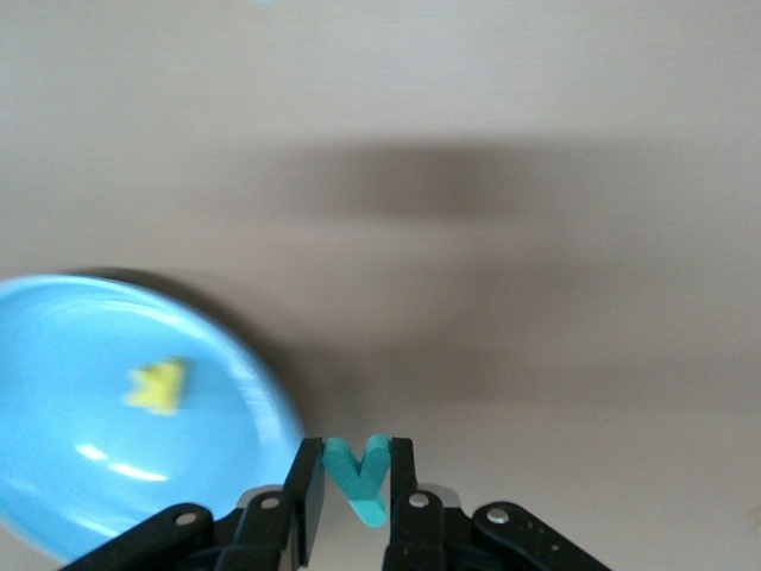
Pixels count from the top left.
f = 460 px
**Question:** What is the distance between the camera and the yellow letter @ 158,386? Round it.
**Answer:** 0.24 m.

**Question:** Teleop here, how wide is the yellow letter @ 158,386 so I can set the jaws? Round it.
**Answer:** 0.03 m.

**Question:** Tell me the distance from the viewpoint to the blue plate @ 71,477. Round it.
**Answer:** 0.27 m.

**Question:** In three-dimensional space, how far apart are the blue plate @ 71,477 and the yellow letter @ 158,386? Round it.
**Answer:** 0.10 m.

